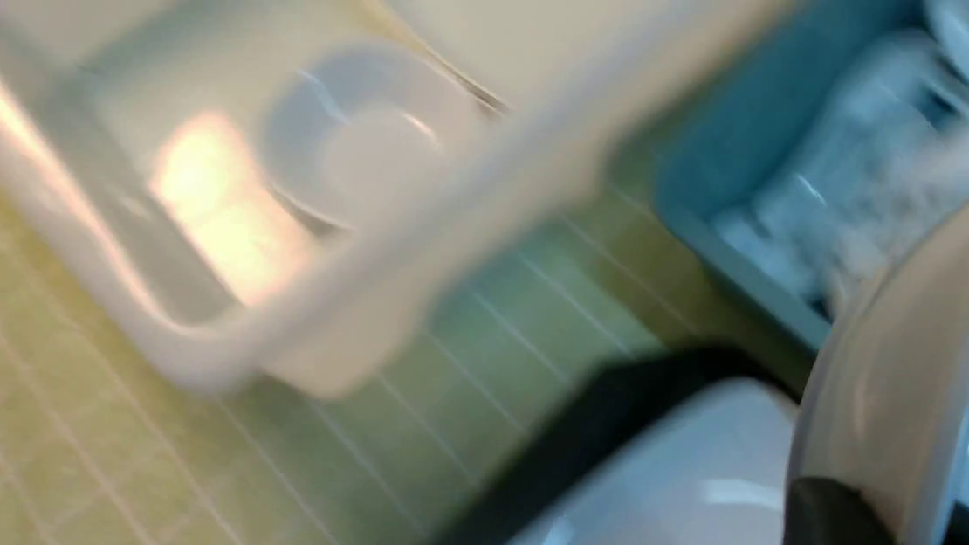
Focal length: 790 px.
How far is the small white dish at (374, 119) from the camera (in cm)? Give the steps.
Real span ≈ 11.9 cm
Edge pixels: (290, 201), (431, 63)
Span in the image = √((431 - 290)² + (201 - 63)²) = 197 px
Distance from the camera = focal length · real span / span in the image = 790 · 11.9 / 197 = 47.7 cm
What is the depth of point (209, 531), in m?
0.44
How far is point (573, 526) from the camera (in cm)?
42.5
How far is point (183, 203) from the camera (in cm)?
53.1
